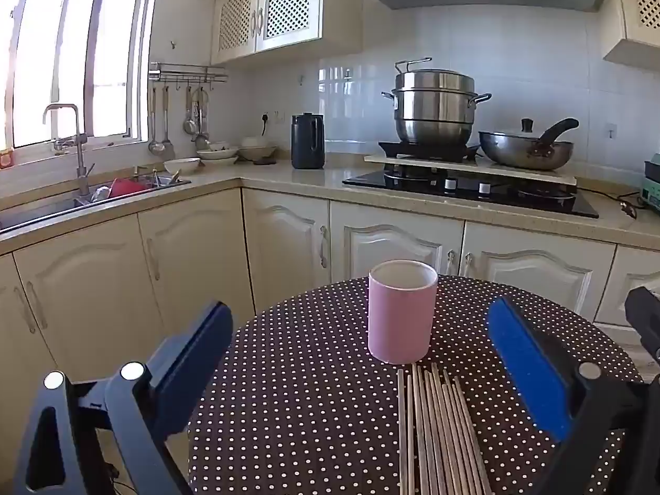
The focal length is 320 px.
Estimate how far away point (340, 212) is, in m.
0.962
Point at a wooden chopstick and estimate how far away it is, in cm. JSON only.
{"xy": [468, 420], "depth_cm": 26.7}
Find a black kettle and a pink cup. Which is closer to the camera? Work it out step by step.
Black kettle: pixel (308, 127), depth ≈ 127.1 cm
Pink cup: pixel (389, 335), depth ≈ 35.9 cm
Depths: 35.9 < 127.1
Closer: pink cup
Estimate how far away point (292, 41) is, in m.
1.210
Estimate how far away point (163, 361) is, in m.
0.073
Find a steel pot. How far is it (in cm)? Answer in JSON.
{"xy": [523, 150], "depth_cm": 80.6}
